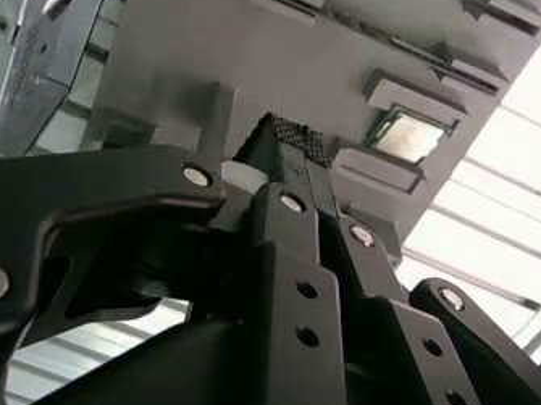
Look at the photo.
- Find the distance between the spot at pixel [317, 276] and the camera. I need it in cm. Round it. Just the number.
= 10
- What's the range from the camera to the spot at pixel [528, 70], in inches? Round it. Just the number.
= 15
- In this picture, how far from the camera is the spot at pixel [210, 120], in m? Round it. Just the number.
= 0.34
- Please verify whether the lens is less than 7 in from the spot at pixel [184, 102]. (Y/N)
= N.
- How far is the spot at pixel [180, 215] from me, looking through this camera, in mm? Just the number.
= 107
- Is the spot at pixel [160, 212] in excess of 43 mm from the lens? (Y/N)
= Y.
